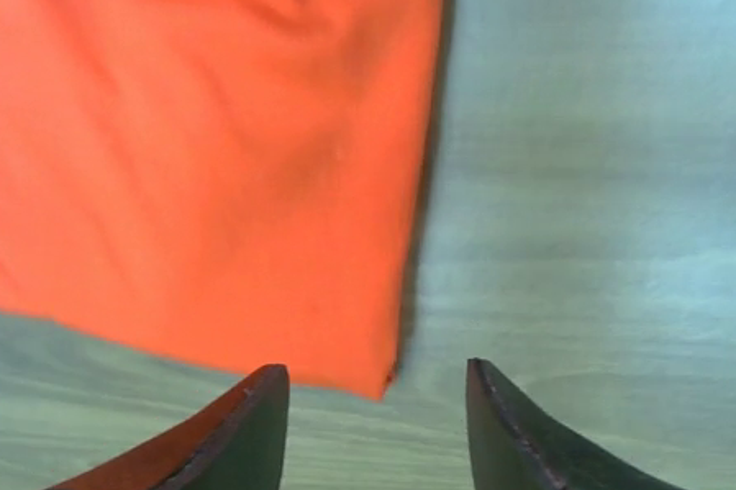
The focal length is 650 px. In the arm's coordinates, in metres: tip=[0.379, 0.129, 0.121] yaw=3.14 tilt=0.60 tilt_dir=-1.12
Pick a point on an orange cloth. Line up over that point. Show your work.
Orange cloth: pixel (153, 104)
Where the gripper would land: (457, 264)
Offset right in the image ≈ -0.101 m
Offset up in the image ≈ 0.056 m
Image right, in the arm's axes = (cos(yaw), sin(yaw)) = (cos(3.14), sin(3.14)) = (-1.000, 0.002)
Image up, in the arm's axes = (-sin(yaw), cos(yaw)) = (-0.002, -1.000)
Move = offset right × image right + offset up × image up = -0.101 × (-1.000, 0.002) + 0.056 × (-0.002, -1.000) = (0.101, -0.056) m
New position = tip + move = (0.379, 0.129) + (0.101, -0.056) = (0.480, 0.073) m
Length of the move = √(0.101² + (-0.056)²) = 0.115 m
Lined up before moving (within 0.02 m)? 0.115 ≥ 0.02, so no
